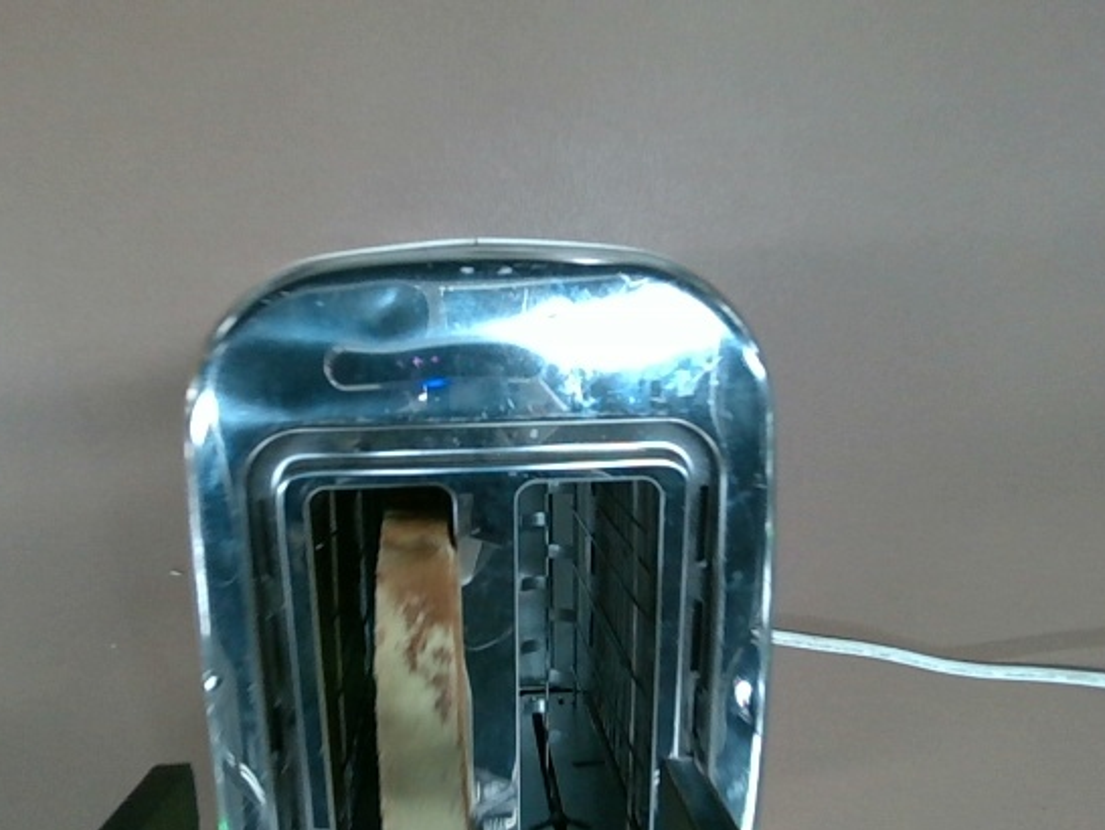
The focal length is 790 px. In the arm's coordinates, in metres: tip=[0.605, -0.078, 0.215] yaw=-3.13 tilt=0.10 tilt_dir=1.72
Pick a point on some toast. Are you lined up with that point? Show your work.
Toast: at (423, 729)
Going straight down, the gripper lands at: (431, 744)
Error right in the picture ≈ -0.001 m
Error up in the picture ≈ 0.004 m
Picture right, in the arm's axes = (cos(yaw), sin(yaw)) = (cos(-3.13), sin(-3.13)) = (-1.000, -0.012)
Picture up, in the arm's axes = (-sin(yaw), cos(yaw)) = (0.012, -1.000)
Move = error right × picture right + error up × picture up = -0.001 × (-1.000, -0.012) + 0.004 × (0.012, -1.000) = (0.001, -0.004) m
New position = tip + move = (0.605, -0.078) + (0.001, -0.004) = (0.606, -0.082) m
Distance to move = √(0.001² + (-0.004)²) = 0.004 m
Lined up (within 0.02 m)? 0.004 < 0.02, so yes
